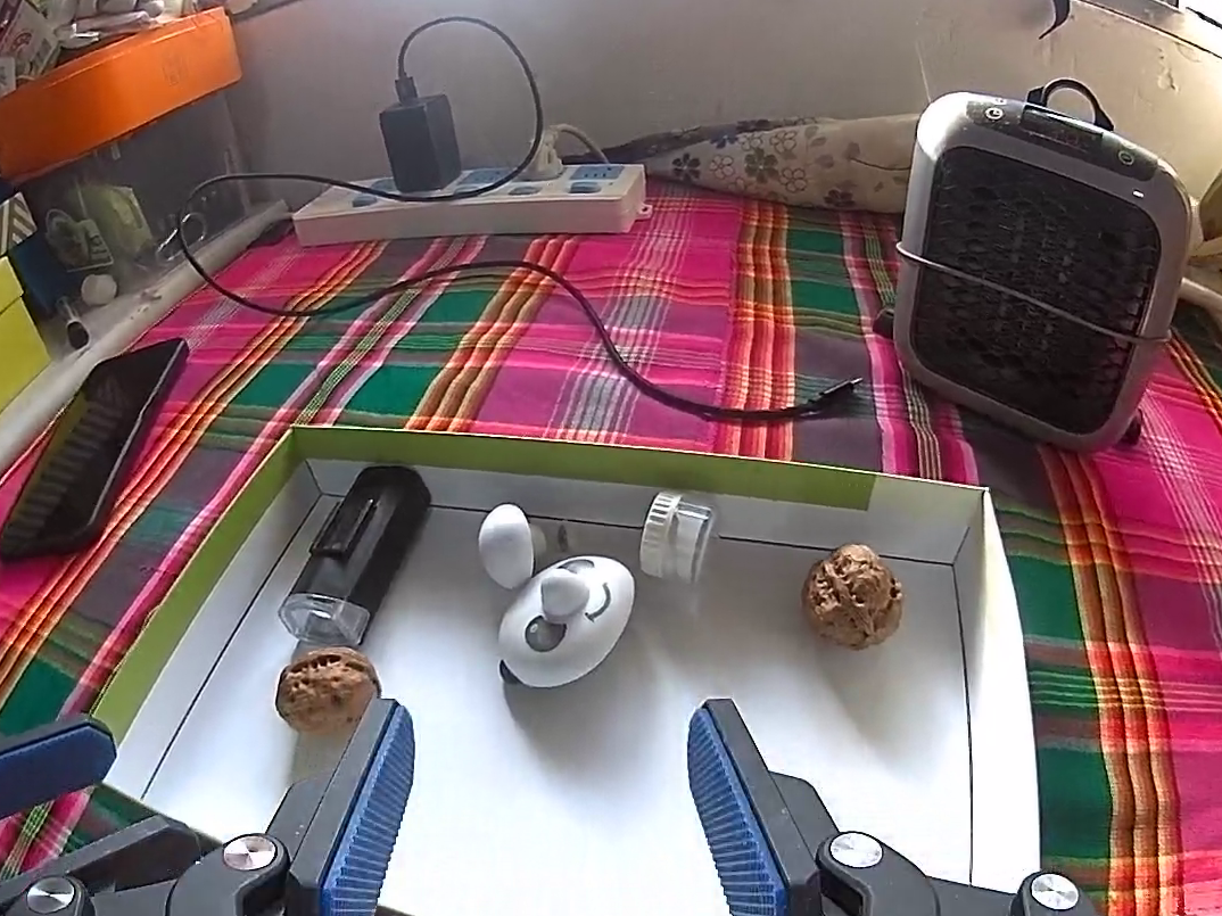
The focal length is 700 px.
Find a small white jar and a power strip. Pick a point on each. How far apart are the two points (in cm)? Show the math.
Small white jar: at (676, 535), depth ≈ 19.9 cm
Power strip: at (471, 205), depth ≈ 42.2 cm
Difference across the image ≈ 23.5 cm
Depth difference = 42.2 - 19.9 = 22.3 cm
Total distance = sqrt(difference across the image^2 + depth difference^2) = sqrt(23.5^2 + 22.3^2) = 32.4 cm
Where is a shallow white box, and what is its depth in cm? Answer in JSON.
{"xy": [995, 643], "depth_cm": 15.8}
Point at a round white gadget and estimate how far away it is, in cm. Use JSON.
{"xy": [568, 626], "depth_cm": 18.6}
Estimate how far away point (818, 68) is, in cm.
38.9
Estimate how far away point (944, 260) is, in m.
0.222
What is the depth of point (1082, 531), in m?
0.207
